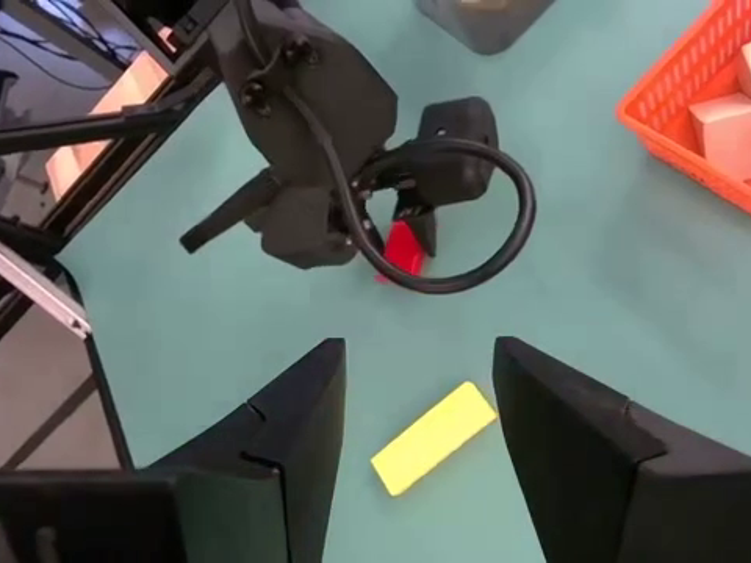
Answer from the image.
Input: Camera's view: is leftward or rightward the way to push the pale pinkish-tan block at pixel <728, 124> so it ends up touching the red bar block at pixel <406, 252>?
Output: leftward
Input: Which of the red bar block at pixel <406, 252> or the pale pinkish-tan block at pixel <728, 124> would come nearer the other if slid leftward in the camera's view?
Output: the pale pinkish-tan block
